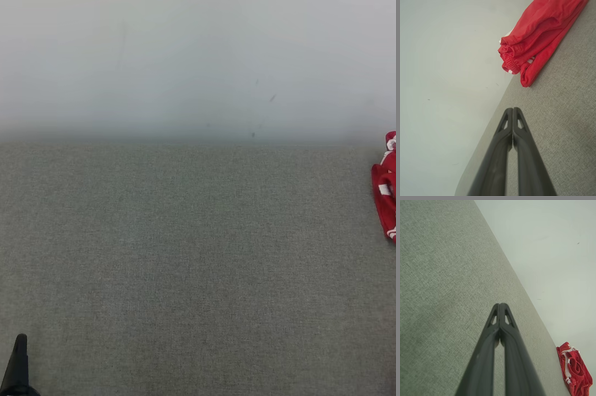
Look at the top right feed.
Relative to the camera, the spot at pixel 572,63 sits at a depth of eighteen centimetres.
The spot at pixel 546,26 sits twenty-one centimetres from the camera.
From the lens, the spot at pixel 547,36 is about twenty-two centimetres away.
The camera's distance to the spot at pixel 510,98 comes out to thirty-three centimetres.
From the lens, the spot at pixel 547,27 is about twenty-one centimetres away.
